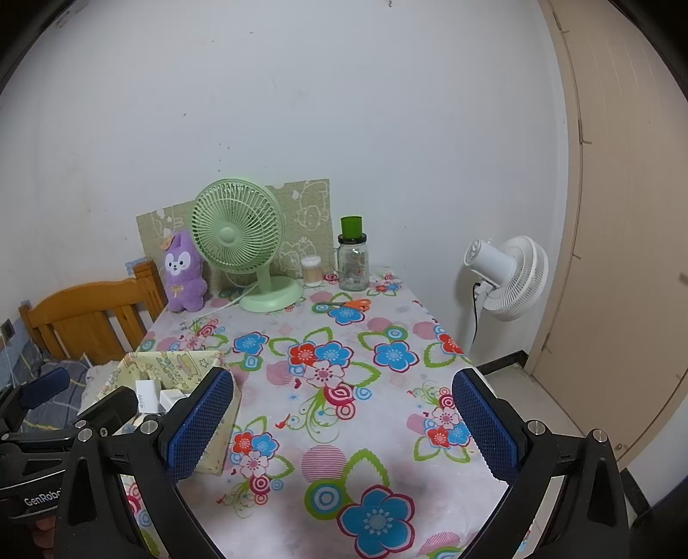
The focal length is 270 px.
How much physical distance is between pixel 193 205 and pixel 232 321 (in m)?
0.285

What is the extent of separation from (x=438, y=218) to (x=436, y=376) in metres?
0.567

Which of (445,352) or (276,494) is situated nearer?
(276,494)

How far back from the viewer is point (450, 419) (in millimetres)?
324

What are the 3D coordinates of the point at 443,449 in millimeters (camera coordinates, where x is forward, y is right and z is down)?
(280, 131, 200)

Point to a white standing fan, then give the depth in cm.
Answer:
(508,275), 69.9 cm

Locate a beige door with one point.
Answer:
(623, 257)

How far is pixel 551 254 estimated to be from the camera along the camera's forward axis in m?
0.954

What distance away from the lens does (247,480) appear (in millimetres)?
258

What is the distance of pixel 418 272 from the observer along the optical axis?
2.854ft

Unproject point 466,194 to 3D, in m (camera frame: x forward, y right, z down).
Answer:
(0.768, 0.416, -0.335)

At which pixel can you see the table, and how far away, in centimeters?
(387, 430), 32.4 centimeters

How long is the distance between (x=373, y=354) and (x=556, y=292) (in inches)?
43.20

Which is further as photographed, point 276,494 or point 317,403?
point 317,403

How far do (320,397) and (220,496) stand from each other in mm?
215

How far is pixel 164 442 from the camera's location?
0.189ft

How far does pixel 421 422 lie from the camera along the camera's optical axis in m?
0.326

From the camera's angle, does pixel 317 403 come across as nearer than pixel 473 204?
Yes

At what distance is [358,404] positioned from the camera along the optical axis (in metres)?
0.369

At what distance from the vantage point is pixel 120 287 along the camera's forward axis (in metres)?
0.633
